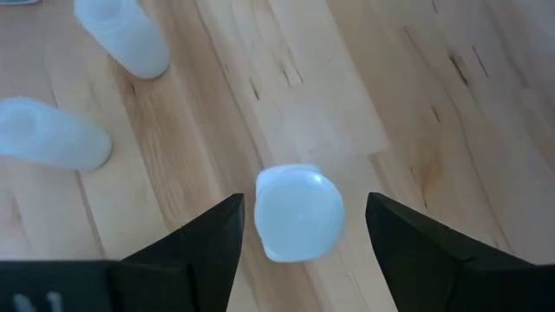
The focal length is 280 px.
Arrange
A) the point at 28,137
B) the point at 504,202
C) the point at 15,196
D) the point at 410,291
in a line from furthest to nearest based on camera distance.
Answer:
1. the point at 504,202
2. the point at 15,196
3. the point at 28,137
4. the point at 410,291

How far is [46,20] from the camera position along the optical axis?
211 millimetres

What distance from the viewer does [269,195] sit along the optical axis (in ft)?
0.40

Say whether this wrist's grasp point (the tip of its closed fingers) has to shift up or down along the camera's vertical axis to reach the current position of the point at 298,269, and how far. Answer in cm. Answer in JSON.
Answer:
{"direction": "down", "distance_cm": 5.9}

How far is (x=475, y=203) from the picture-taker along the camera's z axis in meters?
0.21

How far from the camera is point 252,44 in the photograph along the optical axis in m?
0.22

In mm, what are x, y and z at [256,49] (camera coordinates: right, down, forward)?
(-19, -84, 218)

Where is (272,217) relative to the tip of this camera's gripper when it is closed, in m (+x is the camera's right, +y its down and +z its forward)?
(-0.014, 0.007, 0.011)

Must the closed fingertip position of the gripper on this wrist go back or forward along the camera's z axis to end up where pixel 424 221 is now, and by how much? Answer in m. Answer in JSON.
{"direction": "back", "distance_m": 0.030}

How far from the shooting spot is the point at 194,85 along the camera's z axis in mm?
211

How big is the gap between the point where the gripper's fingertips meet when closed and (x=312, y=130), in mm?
110

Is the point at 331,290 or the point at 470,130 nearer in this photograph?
the point at 331,290

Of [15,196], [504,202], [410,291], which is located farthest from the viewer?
[504,202]

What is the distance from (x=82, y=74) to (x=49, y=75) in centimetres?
2.3

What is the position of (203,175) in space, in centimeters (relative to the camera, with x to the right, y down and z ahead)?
(-5.6, 1.2, 20.1)

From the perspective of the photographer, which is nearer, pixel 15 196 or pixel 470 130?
pixel 15 196

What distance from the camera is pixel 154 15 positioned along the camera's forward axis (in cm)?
21.7

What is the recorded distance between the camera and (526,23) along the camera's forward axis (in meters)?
0.24

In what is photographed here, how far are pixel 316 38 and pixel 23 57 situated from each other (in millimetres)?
219

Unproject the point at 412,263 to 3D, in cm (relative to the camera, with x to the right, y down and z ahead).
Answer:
(3.6, 2.8, 7.6)

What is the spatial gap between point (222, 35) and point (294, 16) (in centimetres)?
5.9

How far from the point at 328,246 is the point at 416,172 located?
0.415ft

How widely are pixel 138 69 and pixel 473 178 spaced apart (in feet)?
0.85

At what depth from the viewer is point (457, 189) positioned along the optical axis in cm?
21.2

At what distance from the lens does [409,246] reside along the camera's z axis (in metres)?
0.08

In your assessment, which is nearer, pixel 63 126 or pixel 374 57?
pixel 63 126

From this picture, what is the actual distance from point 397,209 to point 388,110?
147 mm
